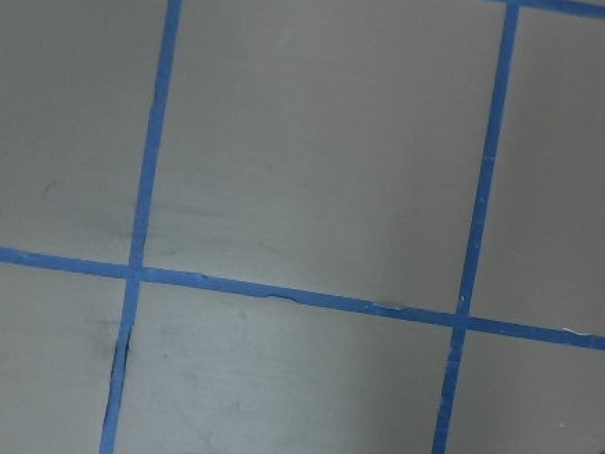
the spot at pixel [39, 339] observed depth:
48.0 centimeters
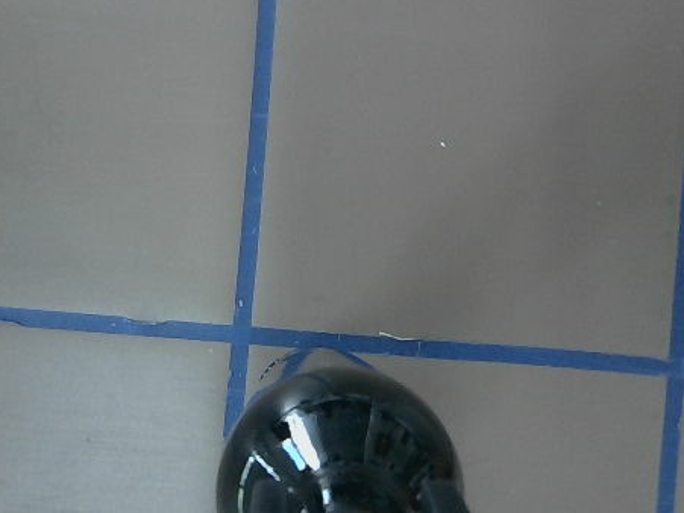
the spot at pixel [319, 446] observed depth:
18.5 centimeters
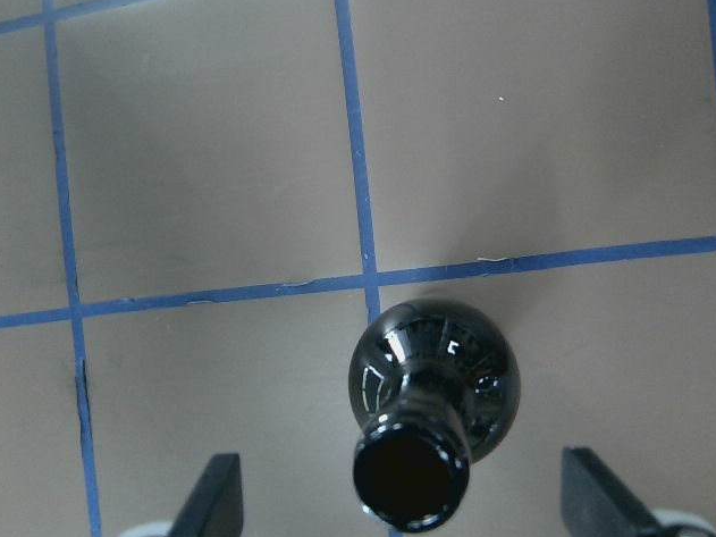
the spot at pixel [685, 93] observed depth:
33.6 centimeters
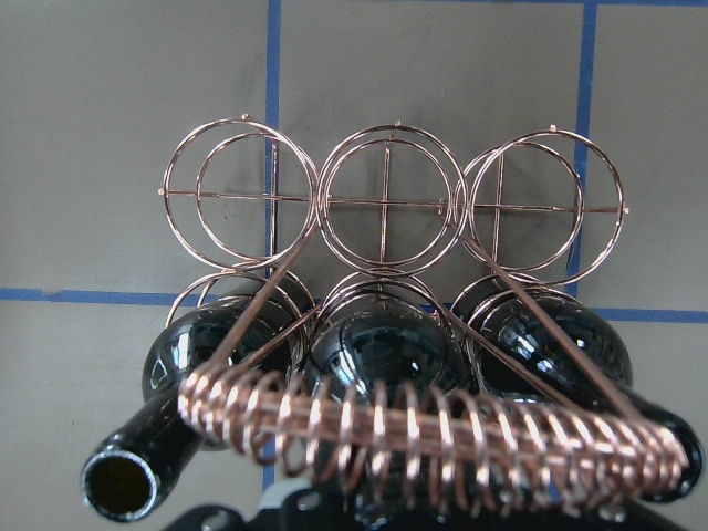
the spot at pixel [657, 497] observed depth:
15.4 centimeters
